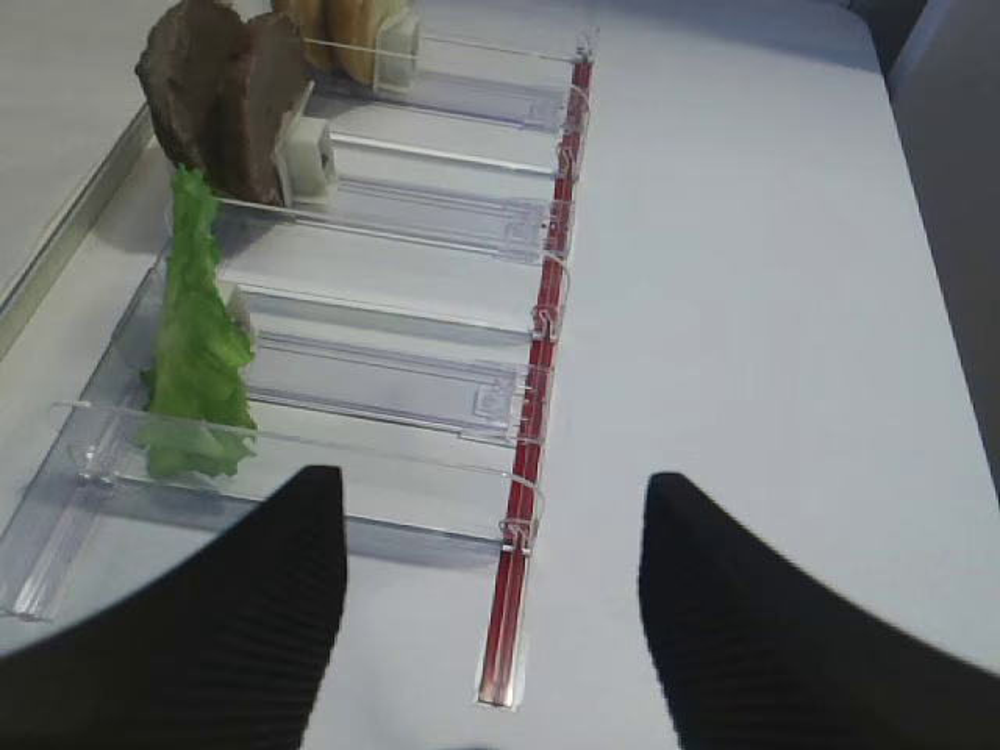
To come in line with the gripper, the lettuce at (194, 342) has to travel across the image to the right.
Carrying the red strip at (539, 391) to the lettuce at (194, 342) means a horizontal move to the left in the frame.
